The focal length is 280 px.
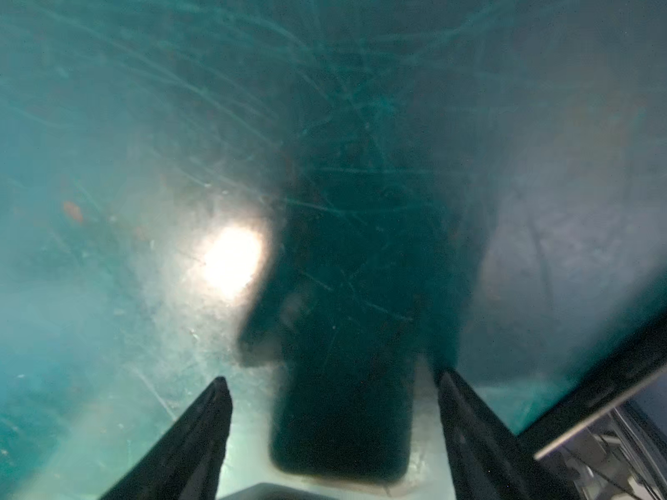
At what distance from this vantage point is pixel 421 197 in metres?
0.067

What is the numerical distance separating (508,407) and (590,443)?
0.026m

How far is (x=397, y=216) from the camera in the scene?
70mm

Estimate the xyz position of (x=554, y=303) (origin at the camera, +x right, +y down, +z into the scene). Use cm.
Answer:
(5.9, 1.3, 7.7)

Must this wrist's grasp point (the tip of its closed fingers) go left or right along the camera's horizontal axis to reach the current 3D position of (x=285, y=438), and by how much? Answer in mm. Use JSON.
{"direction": "left", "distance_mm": 18}

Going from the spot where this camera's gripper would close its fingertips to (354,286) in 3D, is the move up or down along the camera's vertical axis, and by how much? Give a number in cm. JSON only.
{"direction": "up", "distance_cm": 3.8}

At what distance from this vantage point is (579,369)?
0.287 feet

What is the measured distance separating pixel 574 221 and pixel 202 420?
0.348ft

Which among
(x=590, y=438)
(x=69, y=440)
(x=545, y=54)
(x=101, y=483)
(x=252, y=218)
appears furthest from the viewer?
(x=101, y=483)

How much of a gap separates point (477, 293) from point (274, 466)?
0.394ft

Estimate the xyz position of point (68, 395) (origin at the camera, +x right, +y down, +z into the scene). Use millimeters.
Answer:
(-118, 60, 123)

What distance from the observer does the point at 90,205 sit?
0.077 m

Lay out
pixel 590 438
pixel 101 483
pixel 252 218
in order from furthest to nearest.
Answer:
pixel 101 483 > pixel 590 438 > pixel 252 218

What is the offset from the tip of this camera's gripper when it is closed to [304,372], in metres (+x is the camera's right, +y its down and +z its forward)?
(-0.008, -0.008, 0.003)

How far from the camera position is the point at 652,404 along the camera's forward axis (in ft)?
0.275

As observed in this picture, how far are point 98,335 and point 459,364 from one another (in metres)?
0.127

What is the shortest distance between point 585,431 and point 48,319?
188 mm

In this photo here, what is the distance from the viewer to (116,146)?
68 millimetres

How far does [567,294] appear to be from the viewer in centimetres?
7.6

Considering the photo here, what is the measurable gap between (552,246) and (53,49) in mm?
123

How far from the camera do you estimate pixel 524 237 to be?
0.069 m

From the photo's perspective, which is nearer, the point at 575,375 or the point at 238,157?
the point at 238,157

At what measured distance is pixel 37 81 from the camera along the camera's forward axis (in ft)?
0.205

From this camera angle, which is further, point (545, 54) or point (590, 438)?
point (590, 438)

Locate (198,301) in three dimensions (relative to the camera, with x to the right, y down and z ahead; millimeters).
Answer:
(-44, 15, 89)

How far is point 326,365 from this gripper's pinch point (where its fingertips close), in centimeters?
1.1
